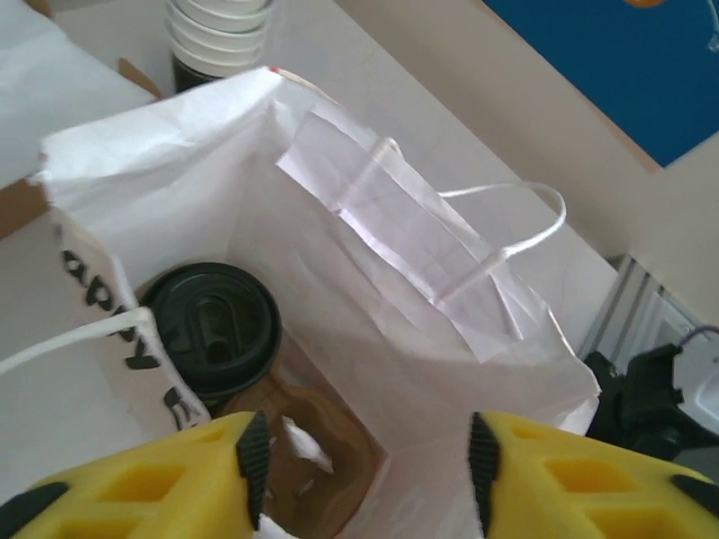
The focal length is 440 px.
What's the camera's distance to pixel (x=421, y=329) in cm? Approx. 25.1cm
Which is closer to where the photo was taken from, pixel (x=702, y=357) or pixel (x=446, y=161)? Pixel (x=702, y=357)
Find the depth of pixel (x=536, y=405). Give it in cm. Approx. 21.5cm
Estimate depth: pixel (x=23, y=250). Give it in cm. Approx. 36.7cm
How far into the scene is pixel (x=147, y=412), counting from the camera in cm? Approx. 15.9cm
